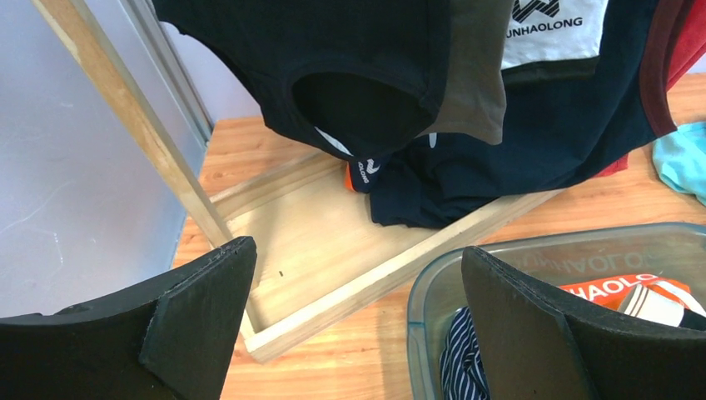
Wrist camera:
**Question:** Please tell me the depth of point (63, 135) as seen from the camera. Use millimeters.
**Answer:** 382 mm.

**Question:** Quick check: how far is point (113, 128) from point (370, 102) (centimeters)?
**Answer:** 36.2 cm.

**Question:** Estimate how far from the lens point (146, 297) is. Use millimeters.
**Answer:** 82 mm.

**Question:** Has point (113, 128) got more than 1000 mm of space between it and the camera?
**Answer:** No.

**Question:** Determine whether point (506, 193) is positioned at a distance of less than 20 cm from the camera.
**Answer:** No.

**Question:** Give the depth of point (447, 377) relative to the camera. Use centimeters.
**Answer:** 36.2 cm.

